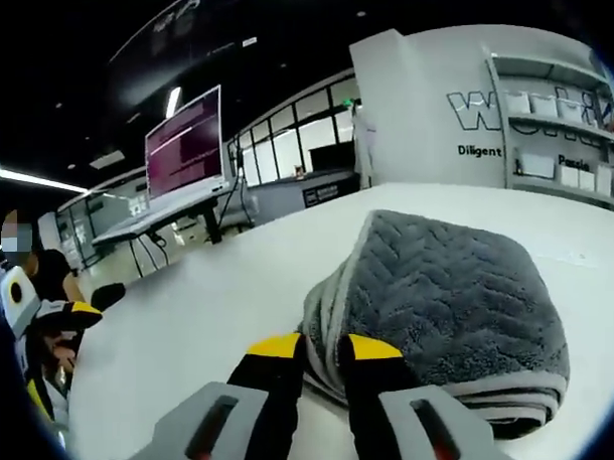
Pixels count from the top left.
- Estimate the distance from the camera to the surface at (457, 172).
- 1.93 m
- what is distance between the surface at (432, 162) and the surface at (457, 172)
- 0.33 m
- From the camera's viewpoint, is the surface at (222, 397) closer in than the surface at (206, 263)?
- Yes
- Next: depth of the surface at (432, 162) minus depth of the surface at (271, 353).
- 2.01 m
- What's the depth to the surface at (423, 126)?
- 2.00 m
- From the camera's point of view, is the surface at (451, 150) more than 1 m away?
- Yes
